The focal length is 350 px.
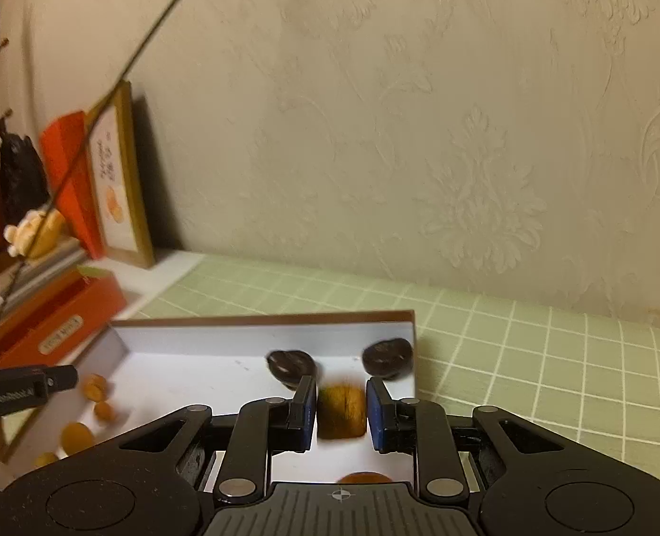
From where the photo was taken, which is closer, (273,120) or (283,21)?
(283,21)

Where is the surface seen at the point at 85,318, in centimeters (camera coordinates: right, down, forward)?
(-33.2, 6.0, 39.6)

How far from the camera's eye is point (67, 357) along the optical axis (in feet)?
1.19

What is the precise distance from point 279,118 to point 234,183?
0.426 ft

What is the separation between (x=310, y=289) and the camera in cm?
38.8

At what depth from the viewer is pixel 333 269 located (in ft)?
1.49

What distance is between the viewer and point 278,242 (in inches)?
19.06

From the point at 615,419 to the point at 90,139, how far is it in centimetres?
91.3

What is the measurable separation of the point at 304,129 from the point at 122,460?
0.38m

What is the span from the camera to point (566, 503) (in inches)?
1.63

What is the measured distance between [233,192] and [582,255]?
0.44m

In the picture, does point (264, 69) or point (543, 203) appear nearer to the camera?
point (543, 203)

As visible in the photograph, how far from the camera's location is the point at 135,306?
0.45 meters

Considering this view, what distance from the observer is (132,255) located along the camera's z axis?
593mm

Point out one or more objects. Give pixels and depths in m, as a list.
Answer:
- brown-green fruit [342,411]: 0.117 m

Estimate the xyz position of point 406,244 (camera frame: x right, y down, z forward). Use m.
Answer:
(0.083, -0.026, 0.378)

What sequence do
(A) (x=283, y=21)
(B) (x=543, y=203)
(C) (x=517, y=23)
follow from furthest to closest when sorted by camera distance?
(A) (x=283, y=21), (B) (x=543, y=203), (C) (x=517, y=23)

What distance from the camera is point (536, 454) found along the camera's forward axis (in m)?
0.06
